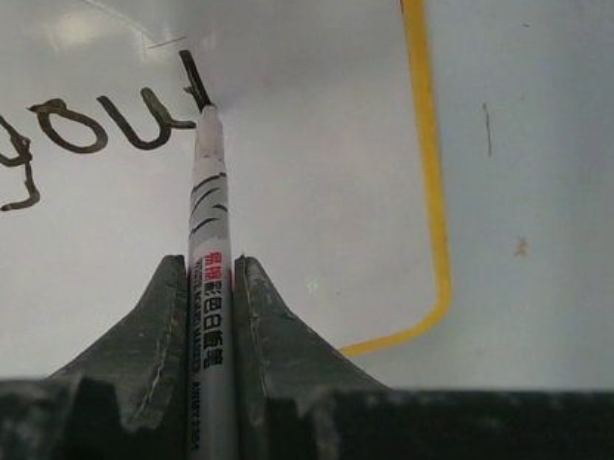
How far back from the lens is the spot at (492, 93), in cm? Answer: approximately 31.6 centimeters
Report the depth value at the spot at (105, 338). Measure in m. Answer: approximately 0.091 meters
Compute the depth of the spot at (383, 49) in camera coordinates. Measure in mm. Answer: approximately 185 millimeters
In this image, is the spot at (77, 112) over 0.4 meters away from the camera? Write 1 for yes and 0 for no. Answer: 0
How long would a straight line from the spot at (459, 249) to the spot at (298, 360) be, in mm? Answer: approximately 237 millimeters
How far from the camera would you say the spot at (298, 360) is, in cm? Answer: approximately 8.7 centimeters
